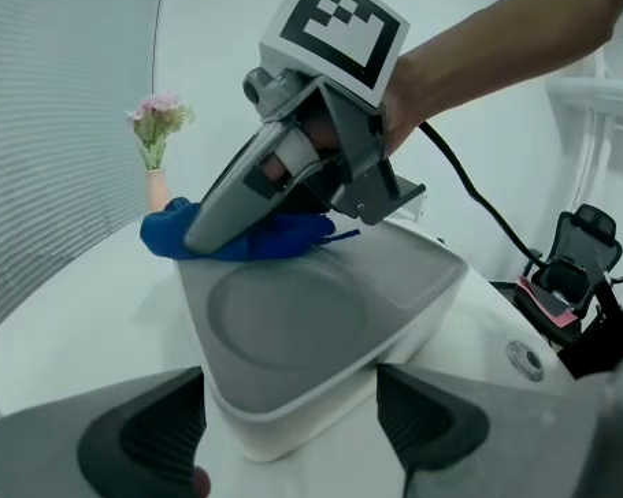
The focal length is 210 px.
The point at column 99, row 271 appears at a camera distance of 0.229m.
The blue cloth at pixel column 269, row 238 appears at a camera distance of 0.148m.
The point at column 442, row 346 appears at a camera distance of 0.193m.
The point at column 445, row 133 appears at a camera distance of 1.066m.
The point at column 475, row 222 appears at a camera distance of 1.369m.
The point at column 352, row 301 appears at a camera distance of 0.118m.
